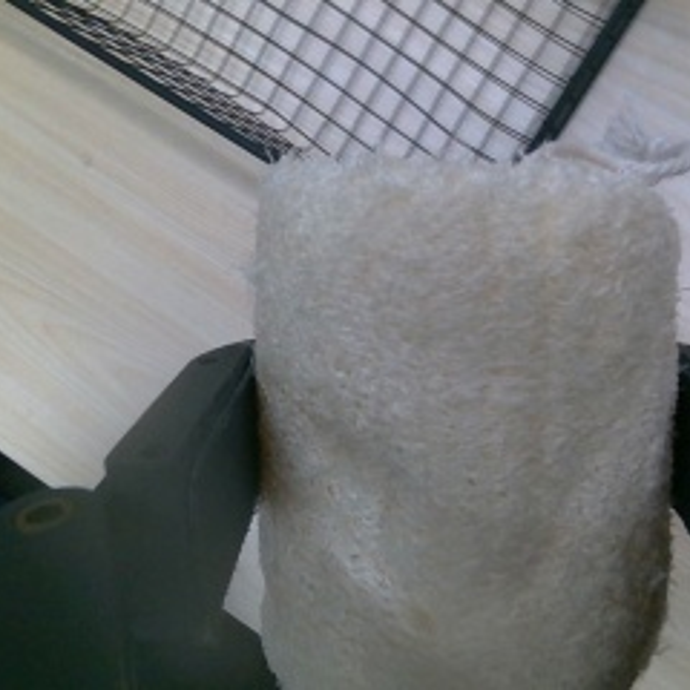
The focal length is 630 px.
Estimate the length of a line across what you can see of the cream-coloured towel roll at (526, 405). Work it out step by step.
Actual span ≈ 5.6 cm
Edges: (260, 405), (674, 405)
Span in pixels = 674 − 260 = 414 px
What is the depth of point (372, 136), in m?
0.259
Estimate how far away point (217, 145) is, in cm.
27.3
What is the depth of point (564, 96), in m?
0.242
